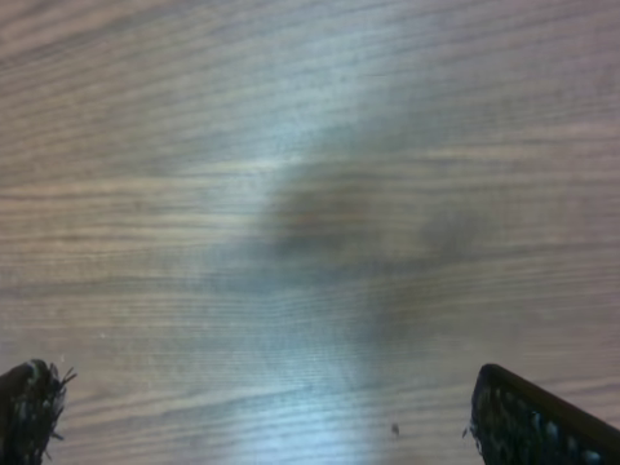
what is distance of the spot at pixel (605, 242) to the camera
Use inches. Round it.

11 in

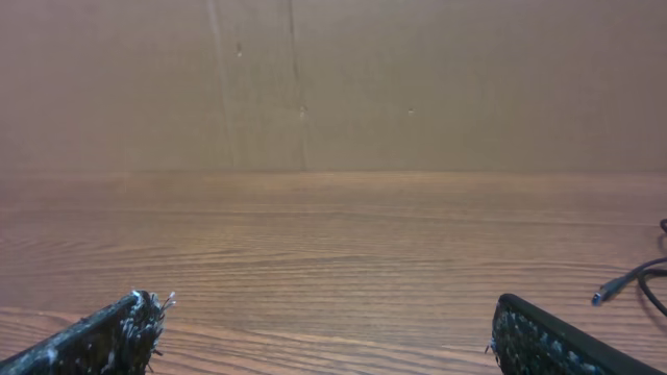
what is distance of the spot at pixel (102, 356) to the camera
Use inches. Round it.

3 in

